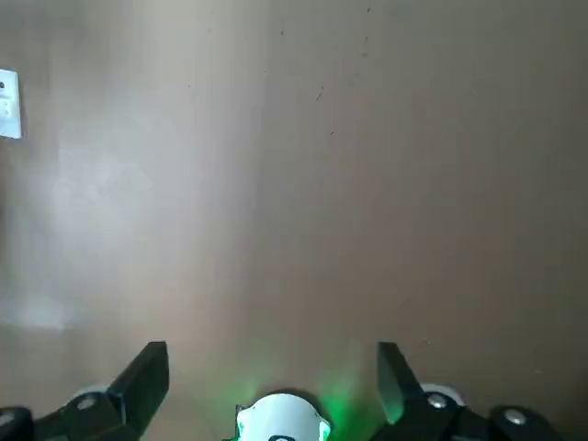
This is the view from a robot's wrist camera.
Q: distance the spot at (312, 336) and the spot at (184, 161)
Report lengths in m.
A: ~0.384m
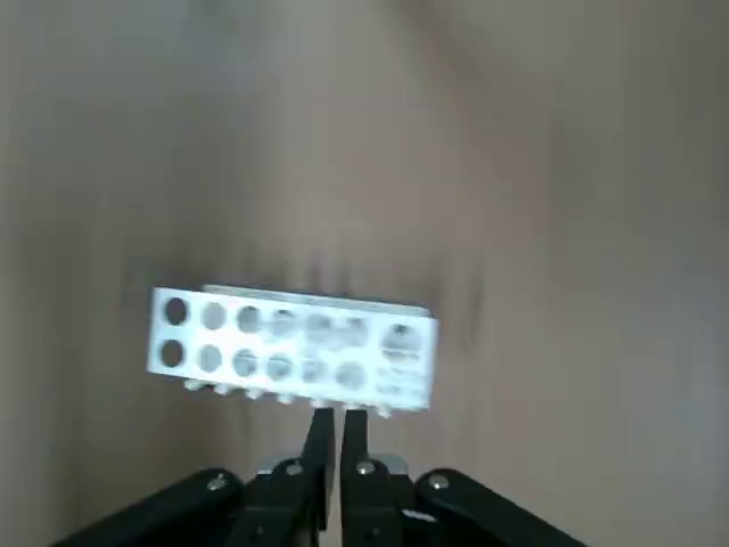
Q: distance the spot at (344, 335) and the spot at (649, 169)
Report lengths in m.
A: ~0.323m
